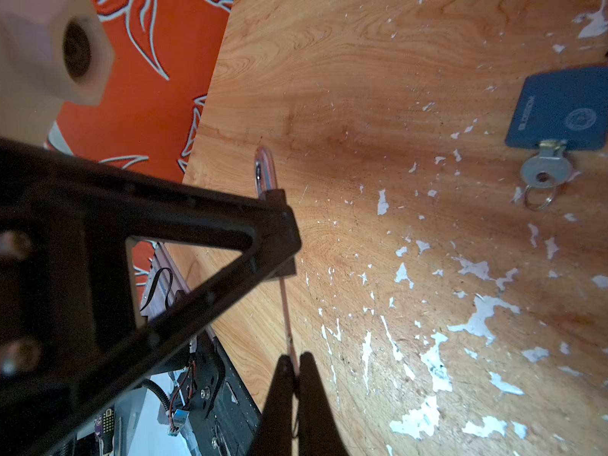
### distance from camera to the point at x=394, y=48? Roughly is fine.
9 inches

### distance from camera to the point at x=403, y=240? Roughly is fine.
8 inches

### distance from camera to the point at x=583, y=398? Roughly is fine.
5 inches

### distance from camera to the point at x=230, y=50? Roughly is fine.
19 inches

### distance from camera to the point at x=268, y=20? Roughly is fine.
15 inches

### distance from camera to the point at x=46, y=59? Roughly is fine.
3 inches

